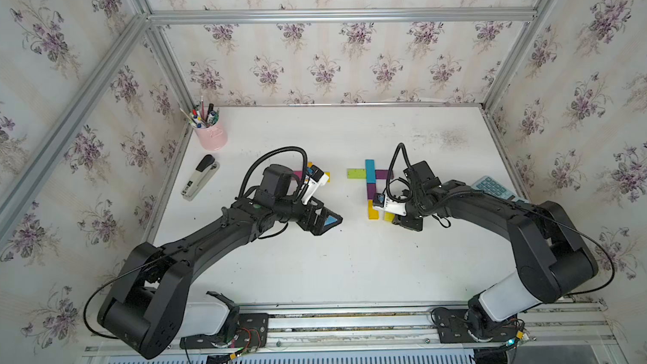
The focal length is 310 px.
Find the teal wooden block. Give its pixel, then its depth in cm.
(369, 165), 105.7 cm
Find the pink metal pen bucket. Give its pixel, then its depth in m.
(215, 137), 1.047 m
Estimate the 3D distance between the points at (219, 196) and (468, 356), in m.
0.79
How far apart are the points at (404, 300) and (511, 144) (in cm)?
71.8
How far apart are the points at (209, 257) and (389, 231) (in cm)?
55.2
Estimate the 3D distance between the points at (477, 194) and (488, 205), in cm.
5.6
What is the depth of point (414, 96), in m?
1.28
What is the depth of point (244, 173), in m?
0.67
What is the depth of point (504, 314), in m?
0.60
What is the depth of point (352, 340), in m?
0.74
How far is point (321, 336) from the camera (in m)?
0.75
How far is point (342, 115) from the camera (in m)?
1.27
